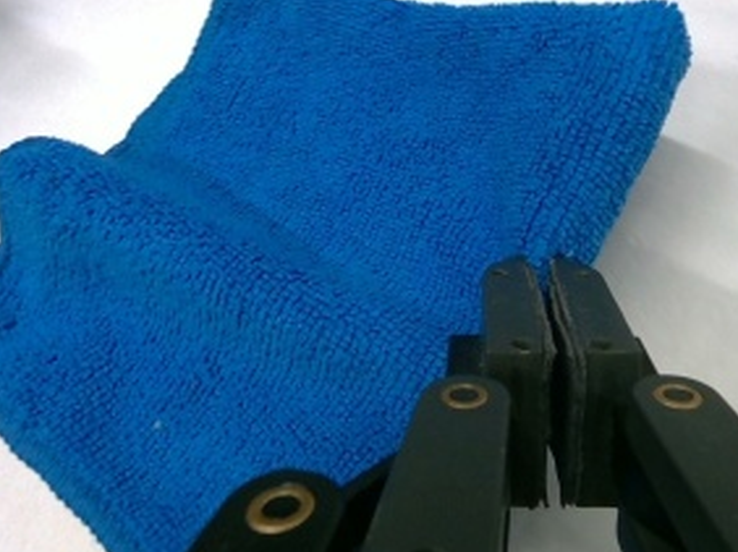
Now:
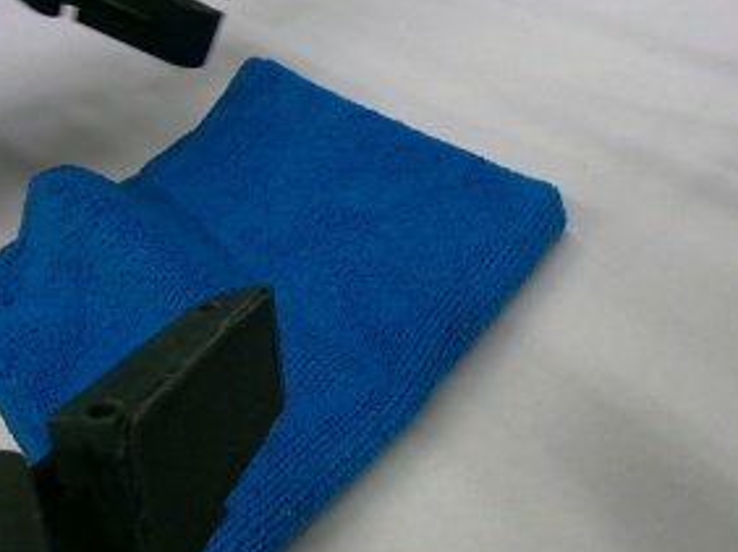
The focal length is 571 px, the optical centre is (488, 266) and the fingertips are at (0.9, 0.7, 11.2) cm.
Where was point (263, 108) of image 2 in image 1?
[263, 27]
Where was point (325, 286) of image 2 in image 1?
[410, 242]
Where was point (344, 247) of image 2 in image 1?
[421, 186]
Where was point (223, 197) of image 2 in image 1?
[244, 151]
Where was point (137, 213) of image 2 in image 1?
[140, 187]
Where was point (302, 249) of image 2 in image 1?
[365, 200]
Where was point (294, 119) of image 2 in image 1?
[308, 34]
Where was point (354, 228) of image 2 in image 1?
[427, 161]
